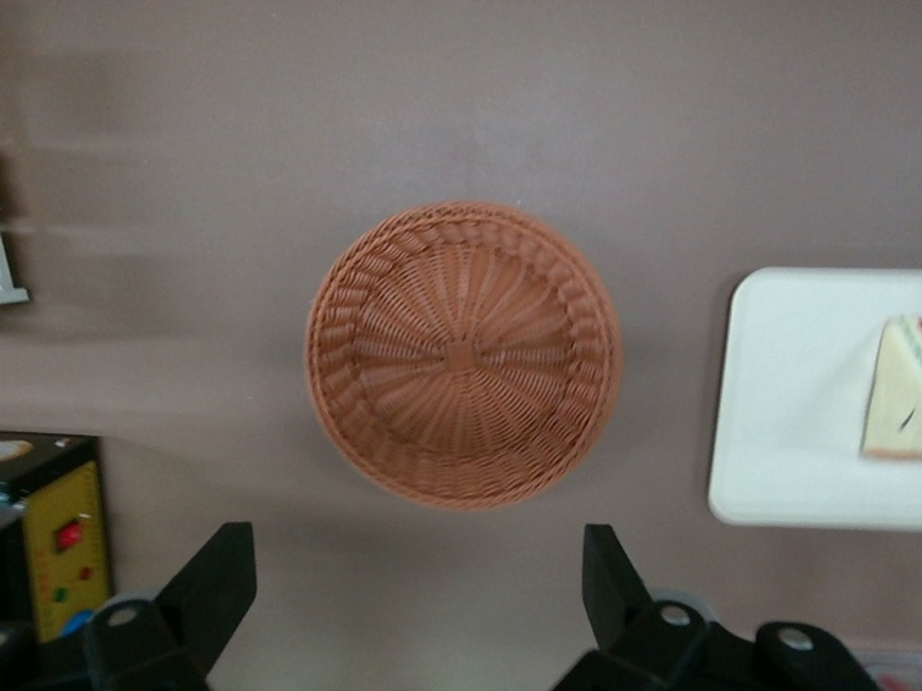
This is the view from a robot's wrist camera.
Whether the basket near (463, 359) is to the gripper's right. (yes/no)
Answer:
yes
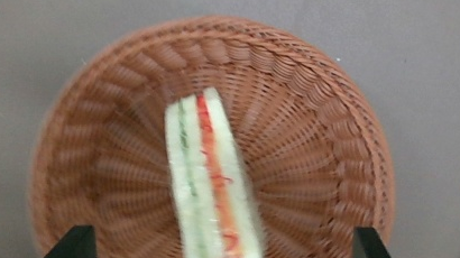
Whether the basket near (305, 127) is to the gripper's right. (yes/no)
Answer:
yes
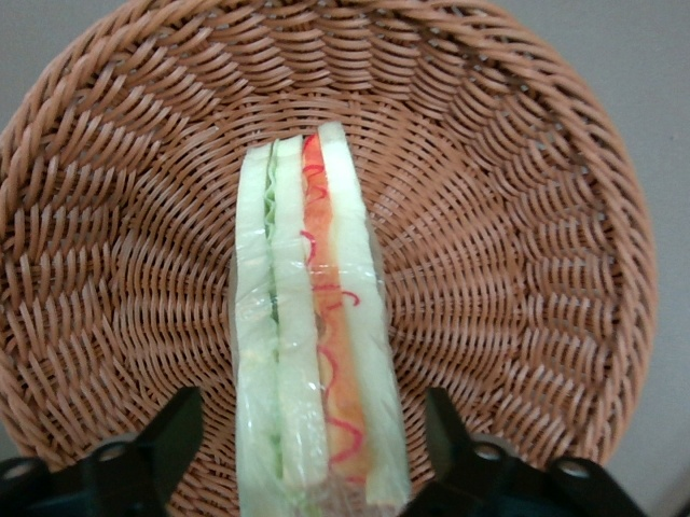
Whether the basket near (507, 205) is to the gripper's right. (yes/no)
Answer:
yes
